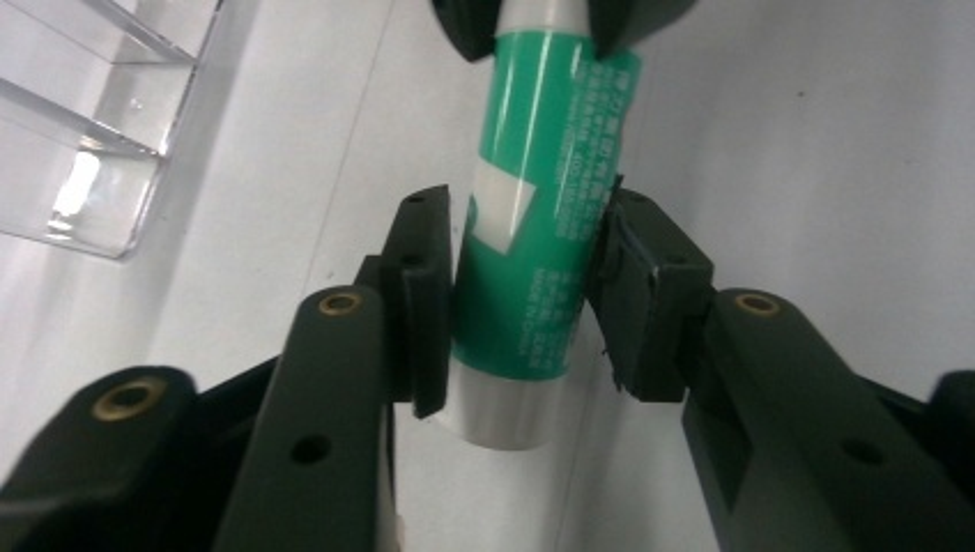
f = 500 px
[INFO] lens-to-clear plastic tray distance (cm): 21.4
